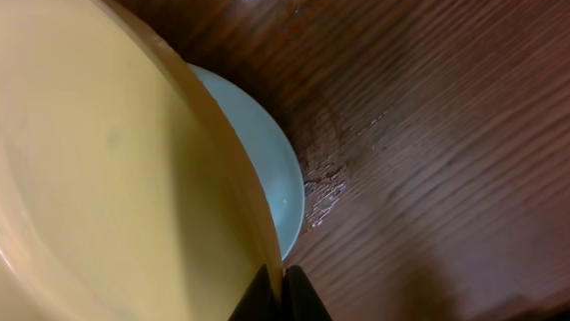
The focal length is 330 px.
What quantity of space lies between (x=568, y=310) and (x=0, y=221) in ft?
1.33

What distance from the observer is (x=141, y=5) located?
0.18 m

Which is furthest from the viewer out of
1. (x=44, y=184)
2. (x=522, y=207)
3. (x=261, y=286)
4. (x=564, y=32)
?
(x=522, y=207)

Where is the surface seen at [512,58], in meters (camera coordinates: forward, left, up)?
(0.190, -0.133, 0.059)

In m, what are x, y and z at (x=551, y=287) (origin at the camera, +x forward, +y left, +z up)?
(0.268, -0.220, -0.105)

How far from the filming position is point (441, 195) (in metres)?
0.23

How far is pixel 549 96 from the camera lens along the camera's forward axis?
7.85 inches

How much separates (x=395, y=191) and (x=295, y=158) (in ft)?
0.25

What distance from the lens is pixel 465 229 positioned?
0.795 feet

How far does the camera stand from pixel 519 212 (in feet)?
0.78

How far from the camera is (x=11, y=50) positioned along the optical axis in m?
0.10

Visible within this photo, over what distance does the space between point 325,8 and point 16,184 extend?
16.8cm

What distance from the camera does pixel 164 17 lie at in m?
0.18

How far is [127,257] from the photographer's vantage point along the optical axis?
12.2 centimetres

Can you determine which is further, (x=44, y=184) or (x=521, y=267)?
(x=521, y=267)

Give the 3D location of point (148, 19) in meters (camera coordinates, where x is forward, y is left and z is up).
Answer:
(0.180, 0.077, 0.079)

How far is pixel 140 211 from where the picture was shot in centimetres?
11.0

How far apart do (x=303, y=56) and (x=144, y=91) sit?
0.12m

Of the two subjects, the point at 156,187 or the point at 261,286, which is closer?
the point at 261,286

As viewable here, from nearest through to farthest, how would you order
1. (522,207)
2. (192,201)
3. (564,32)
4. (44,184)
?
(192,201), (44,184), (564,32), (522,207)

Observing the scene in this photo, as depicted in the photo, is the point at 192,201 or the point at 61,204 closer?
the point at 192,201

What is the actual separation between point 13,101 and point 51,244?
0.205 feet

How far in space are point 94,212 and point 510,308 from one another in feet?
1.08
